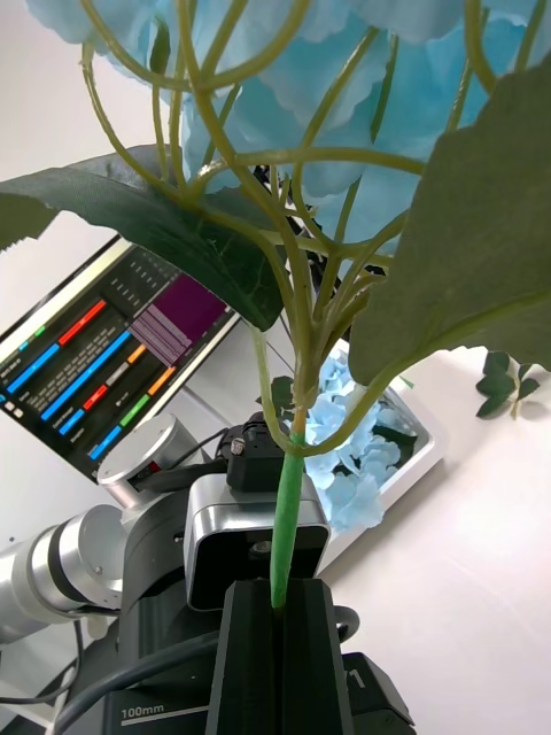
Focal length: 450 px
real distance point (234, 317) to point (381, 711) (metres):
2.02
more remote of point (36, 343) and point (237, 687):
point (36, 343)
measured depth of point (255, 431) (metres):
0.14
